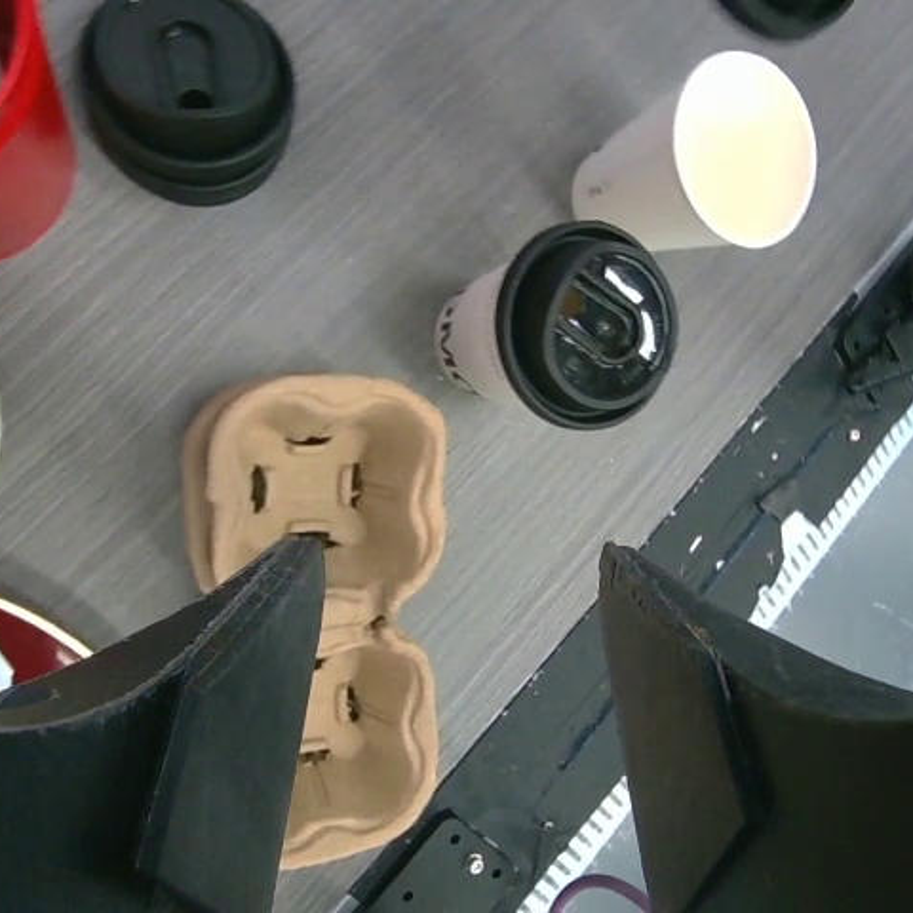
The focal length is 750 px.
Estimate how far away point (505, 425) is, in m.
0.434
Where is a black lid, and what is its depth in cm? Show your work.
Location: (189, 77)
Edges: (86, 102), (293, 102)
Span in pixels = 293 - 86 = 207 px
Physical span: about 8.4 cm
Distance from the camera = focal length * physical span / span in pixels = 750 * 8.4 / 207 = 30.4 cm
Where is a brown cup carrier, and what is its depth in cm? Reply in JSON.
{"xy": [331, 457], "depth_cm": 35.2}
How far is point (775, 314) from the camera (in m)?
0.514
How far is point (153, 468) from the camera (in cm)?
35.7
